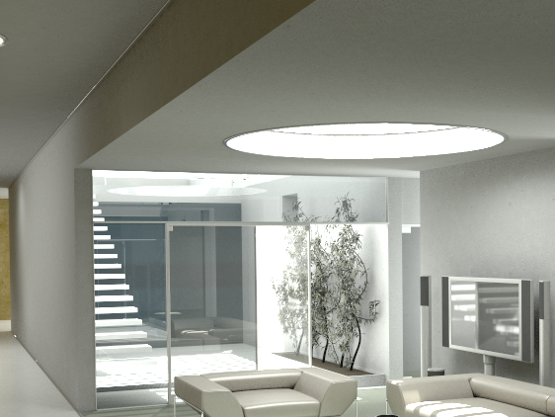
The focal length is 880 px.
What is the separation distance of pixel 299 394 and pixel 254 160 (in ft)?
8.26

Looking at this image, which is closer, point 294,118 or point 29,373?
point 294,118

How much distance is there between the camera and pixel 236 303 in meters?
10.4

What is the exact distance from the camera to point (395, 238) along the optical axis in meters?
11.2

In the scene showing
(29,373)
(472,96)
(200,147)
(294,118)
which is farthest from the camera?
(29,373)

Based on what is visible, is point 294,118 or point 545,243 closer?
point 294,118

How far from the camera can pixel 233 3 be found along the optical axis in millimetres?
4357

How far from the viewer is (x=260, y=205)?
34.8ft

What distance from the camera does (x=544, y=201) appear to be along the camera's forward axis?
26.9 feet

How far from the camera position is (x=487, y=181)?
29.9ft

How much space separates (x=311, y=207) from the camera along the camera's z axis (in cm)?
1084

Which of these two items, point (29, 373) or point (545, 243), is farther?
point (29, 373)

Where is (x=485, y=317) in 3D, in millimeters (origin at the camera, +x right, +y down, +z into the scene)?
(2095, 1097, 8684)

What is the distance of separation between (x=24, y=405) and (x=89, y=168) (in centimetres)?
288

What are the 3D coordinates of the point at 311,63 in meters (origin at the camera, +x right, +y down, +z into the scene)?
(0.17, -0.73, 4.49)

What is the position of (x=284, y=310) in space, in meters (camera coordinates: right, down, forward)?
(0.09, 1.25, 10.61)

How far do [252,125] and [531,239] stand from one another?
330 centimetres

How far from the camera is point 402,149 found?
8.82m

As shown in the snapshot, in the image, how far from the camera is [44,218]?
1292cm

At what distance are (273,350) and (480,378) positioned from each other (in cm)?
334

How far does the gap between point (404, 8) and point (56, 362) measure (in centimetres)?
935

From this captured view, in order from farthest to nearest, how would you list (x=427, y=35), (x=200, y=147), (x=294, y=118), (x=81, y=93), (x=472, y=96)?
(x=81, y=93), (x=200, y=147), (x=294, y=118), (x=472, y=96), (x=427, y=35)

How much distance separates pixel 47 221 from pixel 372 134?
561 cm
